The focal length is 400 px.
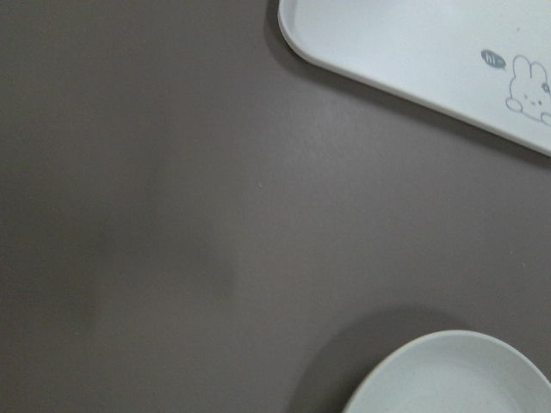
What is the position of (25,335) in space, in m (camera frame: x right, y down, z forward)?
(-0.130, 0.066, 0.207)

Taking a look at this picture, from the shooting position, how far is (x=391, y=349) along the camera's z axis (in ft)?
0.889

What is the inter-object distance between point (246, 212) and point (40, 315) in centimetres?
12.8

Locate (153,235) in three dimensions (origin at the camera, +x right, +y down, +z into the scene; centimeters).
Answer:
(-7.3, 1.6, 23.8)

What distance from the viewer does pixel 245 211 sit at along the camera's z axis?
26.0cm

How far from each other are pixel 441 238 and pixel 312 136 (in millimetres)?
126

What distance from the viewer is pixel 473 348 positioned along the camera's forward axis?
0.266 meters

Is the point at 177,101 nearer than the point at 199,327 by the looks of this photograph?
No

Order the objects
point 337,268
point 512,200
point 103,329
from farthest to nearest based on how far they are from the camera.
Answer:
1. point 512,200
2. point 337,268
3. point 103,329

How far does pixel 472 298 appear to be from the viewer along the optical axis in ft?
0.991

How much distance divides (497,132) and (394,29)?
4.84 inches

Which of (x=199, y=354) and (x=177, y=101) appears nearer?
(x=199, y=354)

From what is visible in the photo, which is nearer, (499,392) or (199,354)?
(199,354)

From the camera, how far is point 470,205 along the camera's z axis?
1.056 feet

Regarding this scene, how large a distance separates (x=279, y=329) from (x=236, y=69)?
0.585ft

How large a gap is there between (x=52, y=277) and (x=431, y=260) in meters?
0.250

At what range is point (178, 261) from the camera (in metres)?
0.239

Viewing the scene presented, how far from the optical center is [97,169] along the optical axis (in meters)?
0.236

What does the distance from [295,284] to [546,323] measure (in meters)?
0.218

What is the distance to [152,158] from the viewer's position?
248mm

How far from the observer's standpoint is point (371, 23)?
0.328 m

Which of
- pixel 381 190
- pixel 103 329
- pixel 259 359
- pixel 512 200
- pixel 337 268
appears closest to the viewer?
pixel 103 329

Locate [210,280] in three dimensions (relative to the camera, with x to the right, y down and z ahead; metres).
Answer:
(-0.040, 0.043, 0.243)
